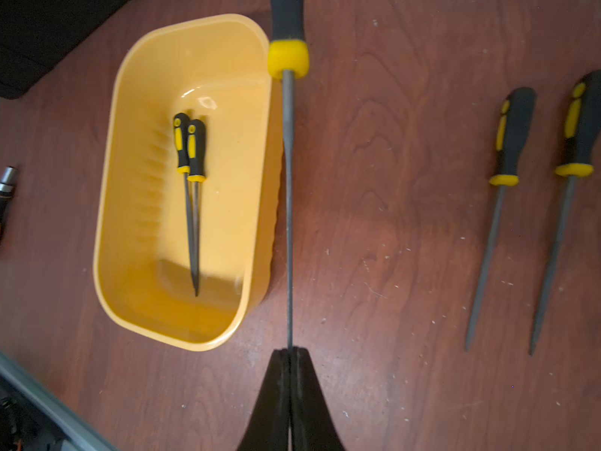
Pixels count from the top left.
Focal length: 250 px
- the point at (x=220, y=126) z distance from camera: 10 in
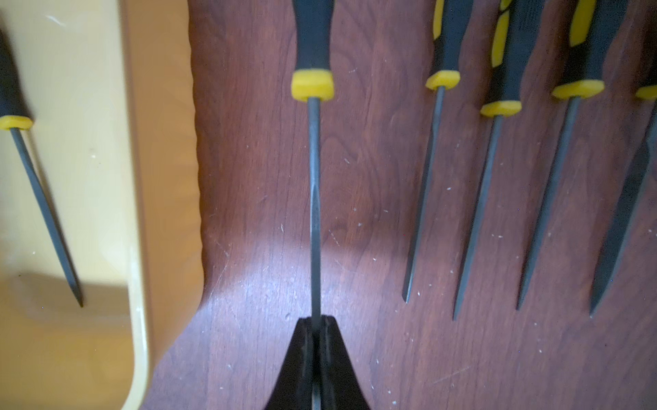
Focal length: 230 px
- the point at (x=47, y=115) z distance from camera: 6 in
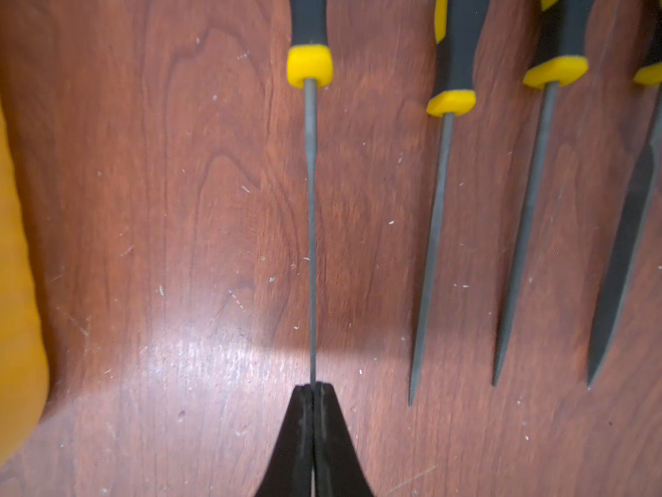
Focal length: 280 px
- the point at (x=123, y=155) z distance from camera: 4 in
